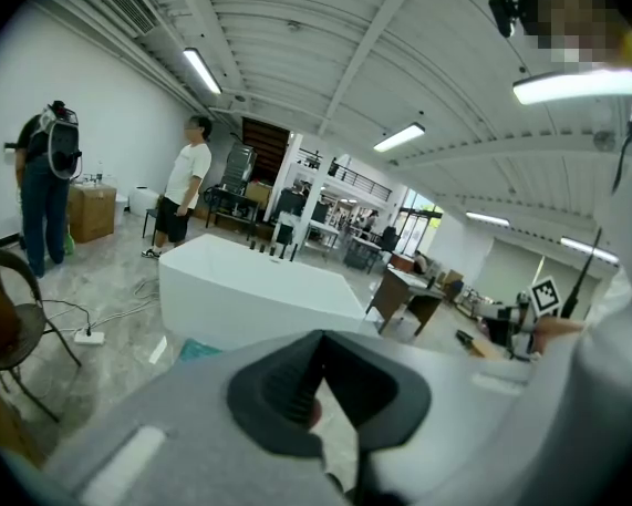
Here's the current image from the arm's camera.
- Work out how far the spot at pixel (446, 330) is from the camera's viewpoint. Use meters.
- 3.09 meters
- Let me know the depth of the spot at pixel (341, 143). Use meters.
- 4.01 meters
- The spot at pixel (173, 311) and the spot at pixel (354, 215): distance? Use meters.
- 6.84 meters
